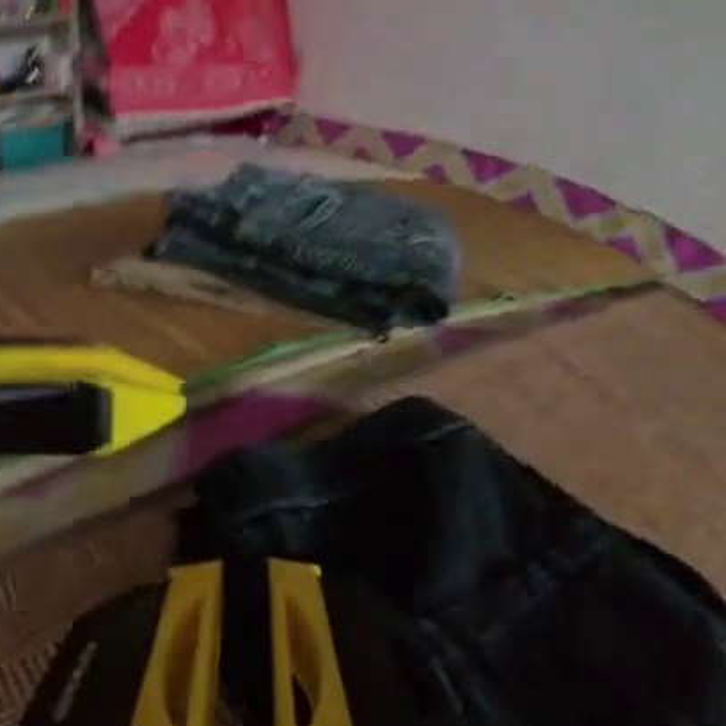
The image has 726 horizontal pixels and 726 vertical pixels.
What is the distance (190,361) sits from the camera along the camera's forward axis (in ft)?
1.818

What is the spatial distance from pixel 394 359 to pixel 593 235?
161.0 centimetres

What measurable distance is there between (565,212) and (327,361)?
5.616ft

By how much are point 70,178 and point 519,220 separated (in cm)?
154.1

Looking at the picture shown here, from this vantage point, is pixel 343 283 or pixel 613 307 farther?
pixel 613 307

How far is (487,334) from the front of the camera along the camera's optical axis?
2.528ft

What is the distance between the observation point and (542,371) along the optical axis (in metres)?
0.701

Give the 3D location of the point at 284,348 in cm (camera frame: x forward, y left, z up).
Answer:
(60.3, 9.0, 1.8)

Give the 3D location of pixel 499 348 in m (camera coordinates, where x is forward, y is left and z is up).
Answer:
(0.732, -0.192, 0.027)

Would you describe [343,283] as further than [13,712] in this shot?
Yes

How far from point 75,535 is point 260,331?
357 millimetres

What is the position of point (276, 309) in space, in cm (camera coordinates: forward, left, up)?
(68.5, 11.2, 7.3)

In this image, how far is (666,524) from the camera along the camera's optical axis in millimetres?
472

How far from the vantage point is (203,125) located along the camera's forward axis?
8.105 ft

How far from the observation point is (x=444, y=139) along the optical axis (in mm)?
2230

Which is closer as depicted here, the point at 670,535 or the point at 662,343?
the point at 670,535

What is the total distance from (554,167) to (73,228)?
66.91 inches

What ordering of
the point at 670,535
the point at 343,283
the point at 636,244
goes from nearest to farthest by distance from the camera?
the point at 670,535 < the point at 343,283 < the point at 636,244

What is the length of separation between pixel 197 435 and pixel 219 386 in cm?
8.3

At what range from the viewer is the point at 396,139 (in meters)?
2.378

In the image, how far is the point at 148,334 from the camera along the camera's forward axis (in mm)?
599

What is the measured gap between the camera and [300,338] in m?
0.631

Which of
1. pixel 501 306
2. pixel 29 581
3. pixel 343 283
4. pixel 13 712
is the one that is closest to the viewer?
pixel 13 712
